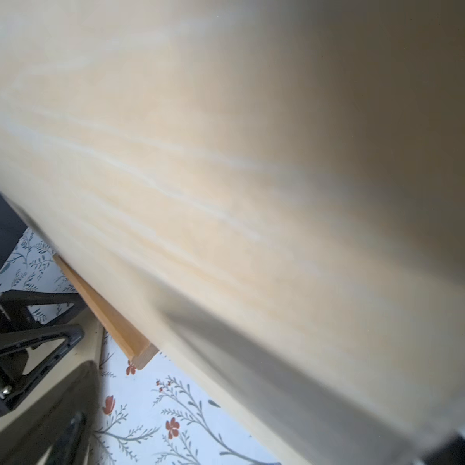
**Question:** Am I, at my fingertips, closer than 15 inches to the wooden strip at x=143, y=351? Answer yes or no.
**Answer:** yes

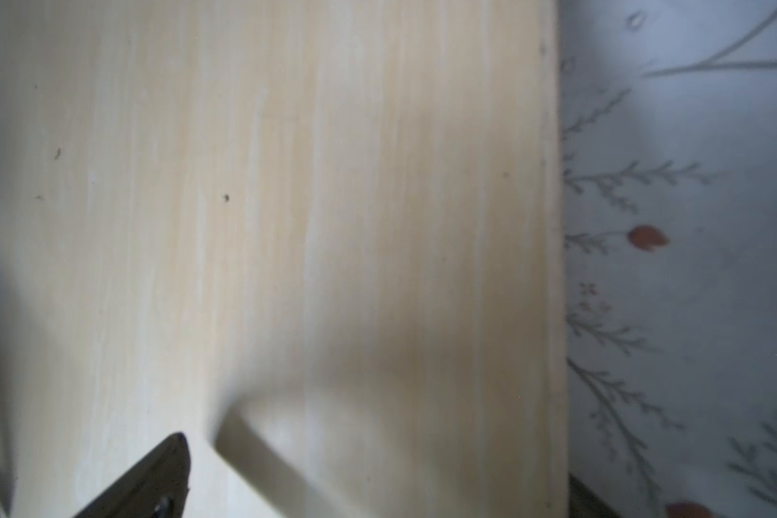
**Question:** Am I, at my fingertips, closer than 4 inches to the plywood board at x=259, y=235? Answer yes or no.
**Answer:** yes

